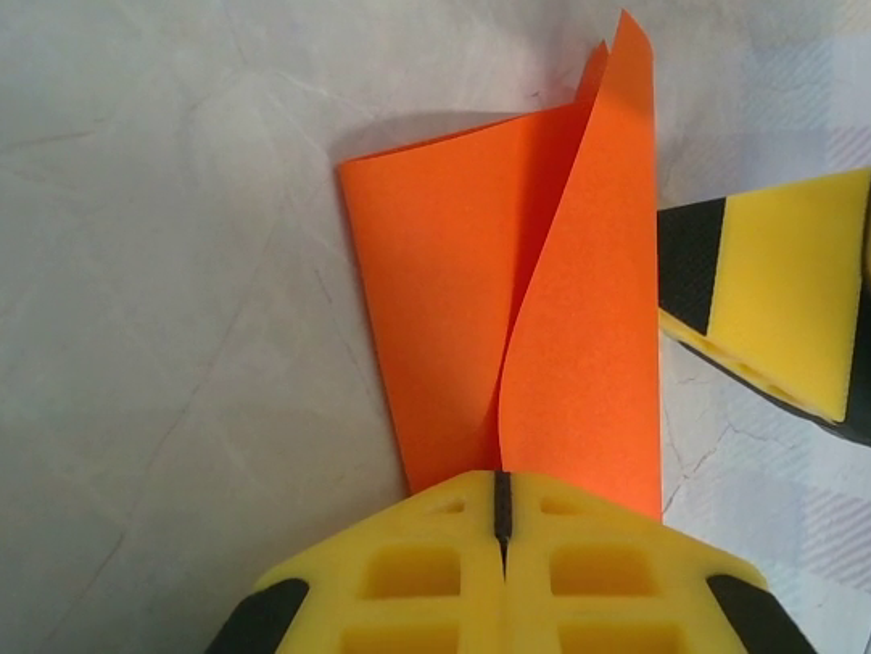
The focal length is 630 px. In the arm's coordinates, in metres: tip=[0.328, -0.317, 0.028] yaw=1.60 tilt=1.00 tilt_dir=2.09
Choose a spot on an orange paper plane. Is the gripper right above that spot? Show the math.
Orange paper plane: at (525, 318)
Going straight down, the gripper lands at: (461, 495)
Offset right in the image ≈ 0.008 m
Offset up in the image ≈ 0.028 m
Image right, in the arm's axes = (cos(yaw), sin(yaw)) = (cos(1.60), sin(1.60)) = (-0.029, 1.000)
Image up, in the arm's axes = (-sin(yaw), cos(yaw)) = (-1.000, -0.029)
Move = offset right × image right + offset up × image up = 0.008 × (-0.029, 1.000) + 0.028 × (-1.000, -0.029) = (-0.028, 0.007) m
Target = tip + move = (0.328, -0.317) + (-0.028, 0.007) = (0.300, -0.310) m
Length of the move = √((-0.028)² + 0.007²) = 0.029 m
Lined up (within 0.02 m)? 0.029 ≥ 0.02, so no
